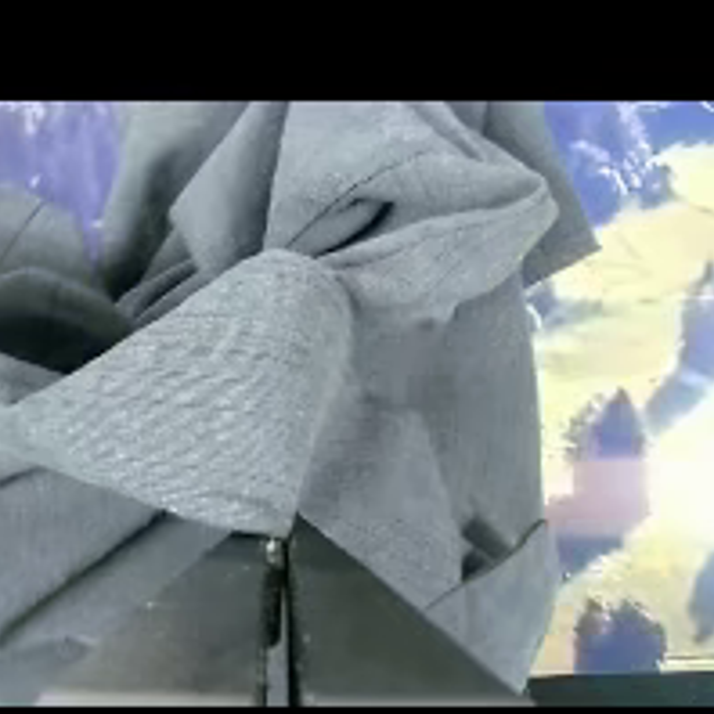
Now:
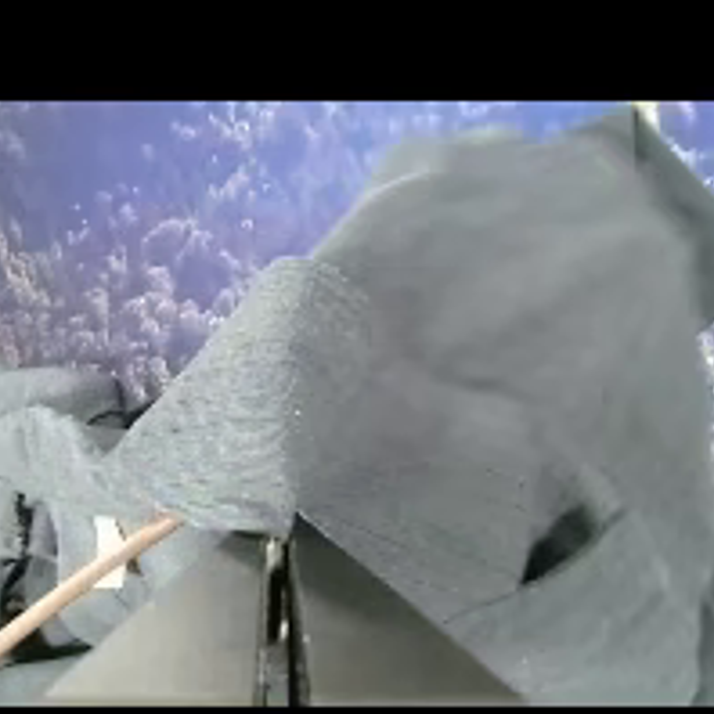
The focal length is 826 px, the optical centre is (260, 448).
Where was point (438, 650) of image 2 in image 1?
on the gripper
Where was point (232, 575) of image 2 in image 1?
moved
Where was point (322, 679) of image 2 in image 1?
moved
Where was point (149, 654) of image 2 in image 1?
on the gripper
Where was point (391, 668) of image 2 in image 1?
on the gripper
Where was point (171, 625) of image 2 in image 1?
on the gripper
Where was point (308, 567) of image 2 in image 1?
on the gripper
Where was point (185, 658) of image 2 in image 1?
on the gripper
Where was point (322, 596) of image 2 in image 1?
on the gripper
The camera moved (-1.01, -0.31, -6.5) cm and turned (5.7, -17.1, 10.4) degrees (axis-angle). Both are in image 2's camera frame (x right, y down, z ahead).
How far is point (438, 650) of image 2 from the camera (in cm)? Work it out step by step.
Match in image 1: it moves with the camera, so can't triangulate
Depth ≈ 10.8 cm
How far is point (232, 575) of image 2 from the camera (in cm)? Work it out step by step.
Match in image 1: it moved, so can't triangulate
Depth ≈ 12.9 cm
